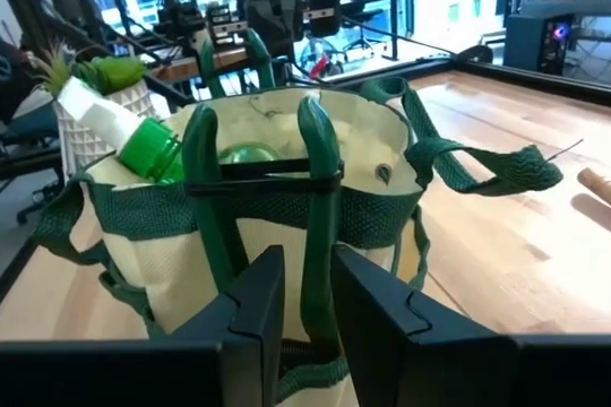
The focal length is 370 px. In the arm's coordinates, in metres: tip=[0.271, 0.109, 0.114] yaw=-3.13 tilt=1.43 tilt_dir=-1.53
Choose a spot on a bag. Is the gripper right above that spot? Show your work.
Bag: at (157, 277)
Where the gripper would land: (315, 265)
Offset right in the image: about -0.055 m
Offset up in the image: about 0.013 m (measured parallel to the ground, though from here the point appears below the landing spot)
Image right, in the arm's axes = (cos(yaw), sin(yaw)) = (cos(-3.13), sin(-3.13)) = (-1.000, -0.012)
Image up, in the arm's axes = (-sin(yaw), cos(yaw)) = (0.012, -1.000)
Move = offset right * image right + offset up * image up = -0.055 * (-1.000, -0.012) + 0.013 * (0.012, -1.000) = (0.055, -0.012) m
New position = tip + move = (0.271, 0.109) + (0.055, -0.012) = (0.326, 0.097) m
Length of the move = sqrt(0.055^2 + (-0.012)^2) = 0.056 m
Lined up (within 0.02 m)? 0.056 >= 0.02, so no
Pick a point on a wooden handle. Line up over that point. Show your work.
Wooden handle: at (600, 184)
Where the gripper would land: (315, 265)
Offset right in the image: about 0.235 m
Offset up in the image: about 0.188 m
Image right, in the arm's axes = (cos(yaw), sin(yaw)) = (cos(-3.13), sin(-3.13)) = (-1.000, -0.012)
Image up, in the arm's axes = (-sin(yaw), cos(yaw)) = (0.012, -1.000)
Move = offset right * image right + offset up * image up = 0.235 * (-1.000, -0.012) + 0.188 * (0.012, -1.000) = (-0.233, -0.191) m
New position = tip + move = (0.271, 0.109) + (-0.233, -0.191) = (0.038, -0.082) m
Length of the move = sqrt((-0.233)^2 + (-0.191)^2) = 0.301 m
Already lined up (within 0.02 m)? 0.301 >= 0.02, so no
